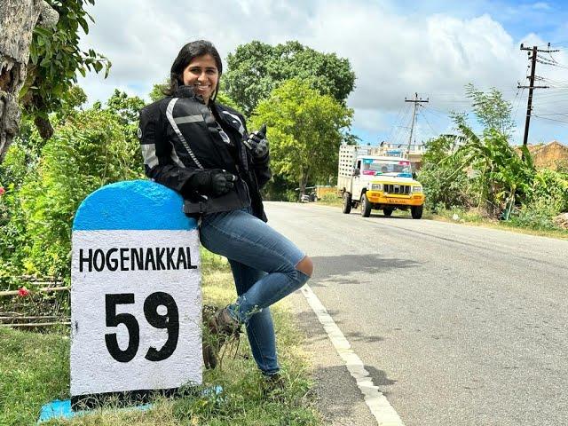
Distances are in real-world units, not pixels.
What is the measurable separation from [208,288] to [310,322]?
5.39ft

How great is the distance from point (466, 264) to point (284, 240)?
741 centimetres

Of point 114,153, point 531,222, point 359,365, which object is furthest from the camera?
point 531,222

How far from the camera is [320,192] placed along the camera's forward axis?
5366 cm

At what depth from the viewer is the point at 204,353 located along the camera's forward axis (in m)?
3.50

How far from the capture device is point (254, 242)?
10.7 ft

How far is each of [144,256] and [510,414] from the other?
2.26 meters

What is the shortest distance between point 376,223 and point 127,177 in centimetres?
1487

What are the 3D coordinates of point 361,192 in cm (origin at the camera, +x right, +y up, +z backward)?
(303, 81, -2473)

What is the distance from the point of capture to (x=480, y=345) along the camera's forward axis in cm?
520

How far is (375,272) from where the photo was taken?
364 inches

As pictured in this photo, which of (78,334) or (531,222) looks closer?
(78,334)

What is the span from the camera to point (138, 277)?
328 cm

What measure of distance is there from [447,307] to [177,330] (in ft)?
13.6

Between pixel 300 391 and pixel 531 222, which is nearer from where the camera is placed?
pixel 300 391

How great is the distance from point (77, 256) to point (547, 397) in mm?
2938

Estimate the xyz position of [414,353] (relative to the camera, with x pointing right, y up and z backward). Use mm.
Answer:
(1021, -1104, -4980)

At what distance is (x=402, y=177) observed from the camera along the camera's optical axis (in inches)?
953

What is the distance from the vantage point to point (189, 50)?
3.38 metres

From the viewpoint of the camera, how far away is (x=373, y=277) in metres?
8.86

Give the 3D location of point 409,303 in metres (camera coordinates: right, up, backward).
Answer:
(1.40, -1.00, -7.05)

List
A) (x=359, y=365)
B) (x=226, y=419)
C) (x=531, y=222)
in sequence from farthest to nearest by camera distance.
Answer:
(x=531, y=222) → (x=359, y=365) → (x=226, y=419)

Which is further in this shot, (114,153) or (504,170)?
(504,170)
